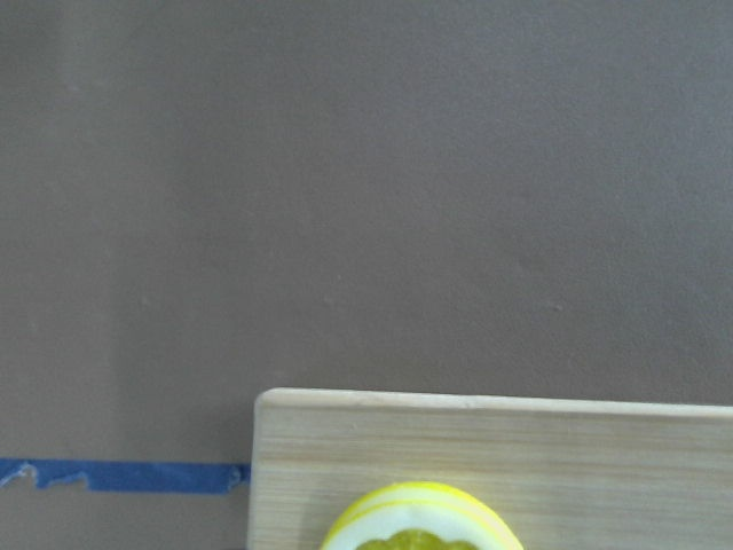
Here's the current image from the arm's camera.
<question>Give me the range from the camera to point (x=528, y=500). Measure in cm. Leave out the unit.</question>
<answer>15.3</answer>
<question>how far away is point (x=672, y=307) from point (x=576, y=78)
Measure in cm. Leave out the unit.</question>
<answer>8.4</answer>
<question>Can you estimate how far point (x=669, y=24) is from point (x=625, y=287)? Measure in cm. Leave out the unit.</question>
<answer>9.4</answer>
<question>I'd like the distance from the camera to point (x=612, y=214). Measure in cm. Leave out the unit.</question>
<answer>17.8</answer>
